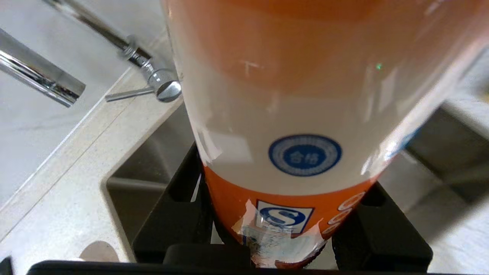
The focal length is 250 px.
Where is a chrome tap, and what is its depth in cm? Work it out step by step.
Pixel: (38, 80)
Edge pixels: (25, 84), (43, 57)
Span in the image = √((43 - 25)² + (84 - 57)²) = 32 px
Real span ≈ 2.4 cm
Depth = focal length · real span / span in the image = 250 · 2.4 / 32 = 18.8 cm
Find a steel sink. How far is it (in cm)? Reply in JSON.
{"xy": [153, 156], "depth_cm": 53.3}
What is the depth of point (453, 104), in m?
0.312
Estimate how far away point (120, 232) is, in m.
0.460
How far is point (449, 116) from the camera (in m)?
0.313
